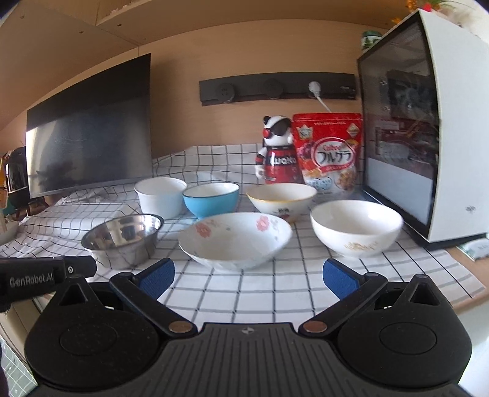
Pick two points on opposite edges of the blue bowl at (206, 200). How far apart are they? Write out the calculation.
True span ≈ 12.7 cm
Edge pixels: (185, 204), (238, 194)
Apparent span = √((238 − 185)² + (204 − 194)²) = 54 px
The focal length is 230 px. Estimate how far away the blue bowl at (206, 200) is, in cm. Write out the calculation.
Depth = focal length × true span / apparent span = 230 × 12.7 / 54 = 54.1 cm
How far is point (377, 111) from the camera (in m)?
0.487
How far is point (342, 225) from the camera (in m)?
0.411
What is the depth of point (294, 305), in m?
0.263
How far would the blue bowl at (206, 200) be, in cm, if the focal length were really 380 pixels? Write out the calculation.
Depth = focal length × true span / apparent span = 380 × 12.7 / 54 = 89.4 cm
